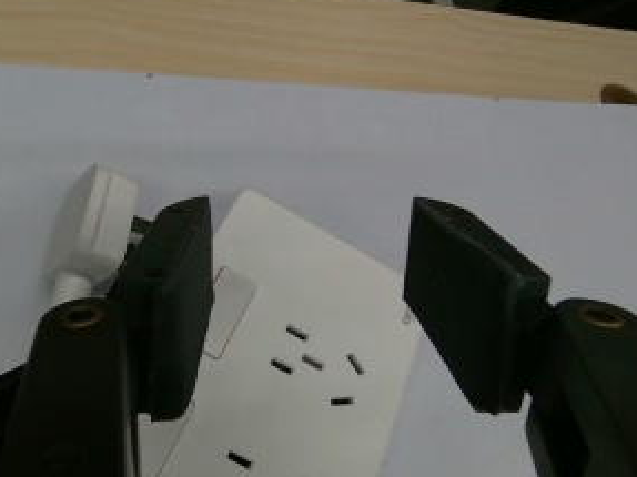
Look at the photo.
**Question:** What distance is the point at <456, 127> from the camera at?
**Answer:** ~27.1 cm

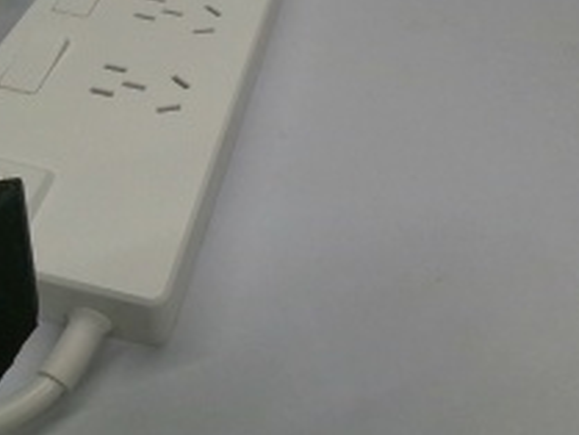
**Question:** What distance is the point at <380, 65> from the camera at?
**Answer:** ~26.5 cm

